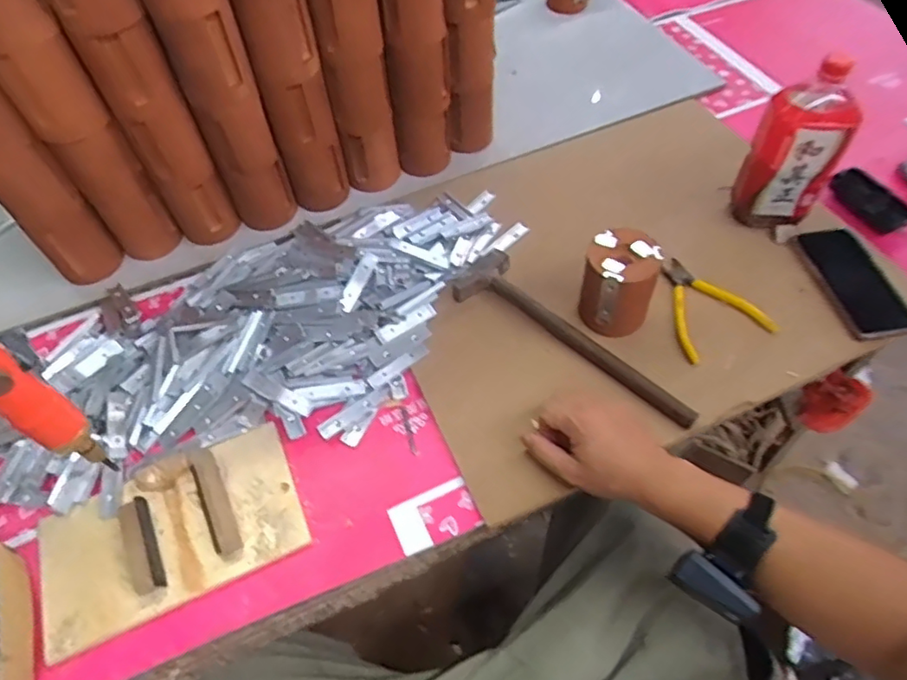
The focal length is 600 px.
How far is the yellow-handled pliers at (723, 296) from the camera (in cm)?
71.2
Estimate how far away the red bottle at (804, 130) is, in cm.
71.6
